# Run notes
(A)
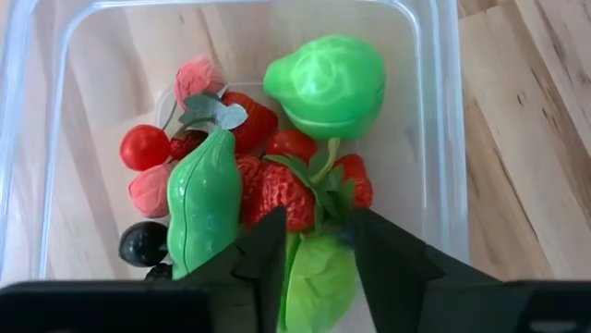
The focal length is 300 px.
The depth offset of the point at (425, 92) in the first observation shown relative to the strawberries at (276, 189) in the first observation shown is 45 mm.
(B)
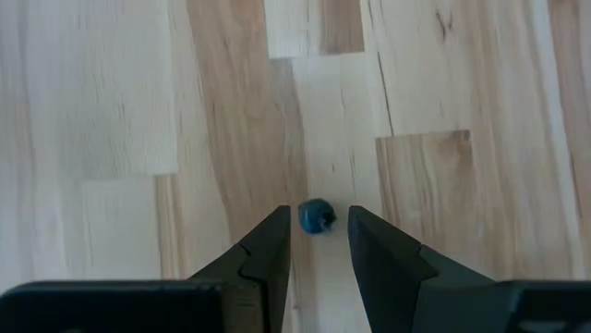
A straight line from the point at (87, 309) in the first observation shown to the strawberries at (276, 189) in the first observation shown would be 92 mm long.
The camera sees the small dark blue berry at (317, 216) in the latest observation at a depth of 123 mm.
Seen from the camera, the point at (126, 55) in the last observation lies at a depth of 134 mm.
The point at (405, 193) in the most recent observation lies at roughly 132 mm from the camera.
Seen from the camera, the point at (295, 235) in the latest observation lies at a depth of 131 mm.
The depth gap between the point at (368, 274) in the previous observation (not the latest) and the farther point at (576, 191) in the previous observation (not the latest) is 73 mm.
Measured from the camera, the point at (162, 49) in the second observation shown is 134 mm away.
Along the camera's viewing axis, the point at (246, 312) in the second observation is 45 mm out.
